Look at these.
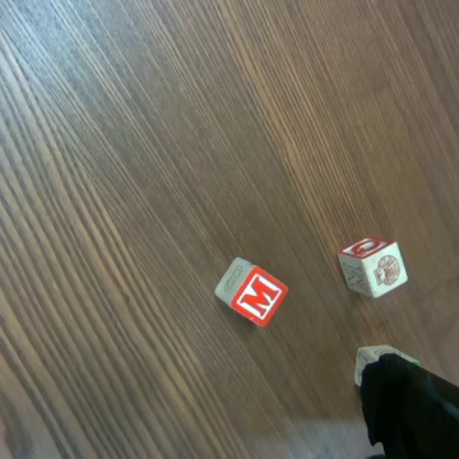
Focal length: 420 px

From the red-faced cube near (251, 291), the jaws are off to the left as seen in the photo.
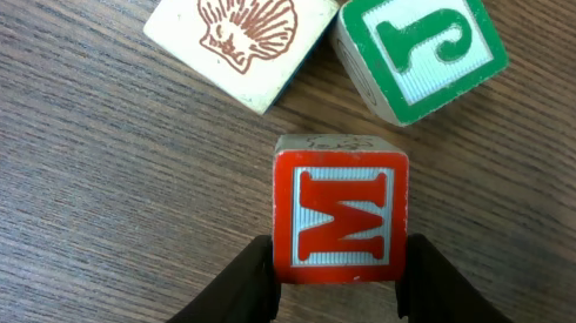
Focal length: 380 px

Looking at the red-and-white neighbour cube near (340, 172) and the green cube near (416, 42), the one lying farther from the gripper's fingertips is the green cube.
